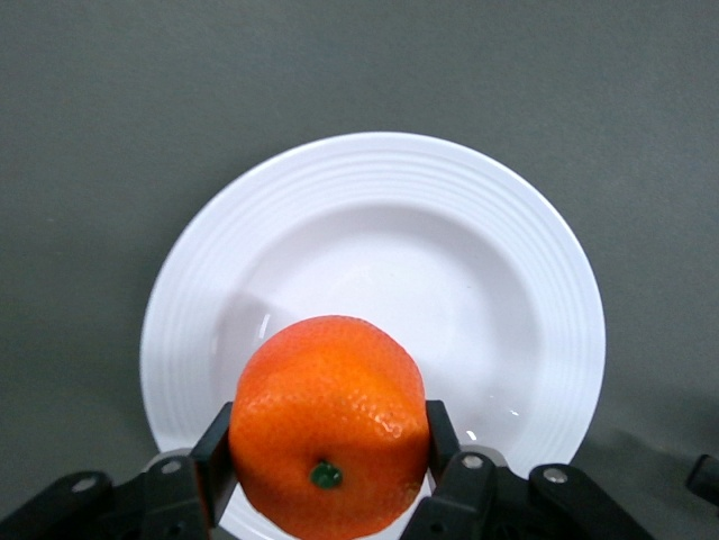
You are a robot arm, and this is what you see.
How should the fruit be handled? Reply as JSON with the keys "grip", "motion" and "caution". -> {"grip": "gentle but firm, from both sides", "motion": "lower slowly before letting go", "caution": "avoid squeezing hard, as the fruit could bruise or roll"}
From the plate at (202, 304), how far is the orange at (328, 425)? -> I get 0.106 metres.
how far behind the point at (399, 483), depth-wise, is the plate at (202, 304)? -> 0.072 metres.
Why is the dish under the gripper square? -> The dish isn't square; it's round.
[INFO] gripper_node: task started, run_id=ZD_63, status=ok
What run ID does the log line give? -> ZD_63
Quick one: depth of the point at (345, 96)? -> 0.217 metres.
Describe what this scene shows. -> A black gripper holds an orange fruit with a green stem spot over a round white dish. The dish has a ribbed rim and sits on a plain grey surface.
